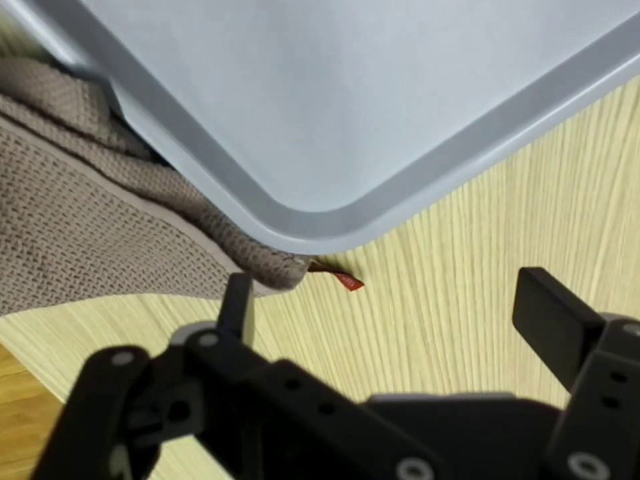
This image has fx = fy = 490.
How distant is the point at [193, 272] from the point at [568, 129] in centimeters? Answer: 22.2 centimetres
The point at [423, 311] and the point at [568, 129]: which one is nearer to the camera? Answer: the point at [568, 129]
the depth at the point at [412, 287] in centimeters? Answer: 33.4 centimetres
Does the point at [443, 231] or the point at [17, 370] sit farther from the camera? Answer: the point at [17, 370]
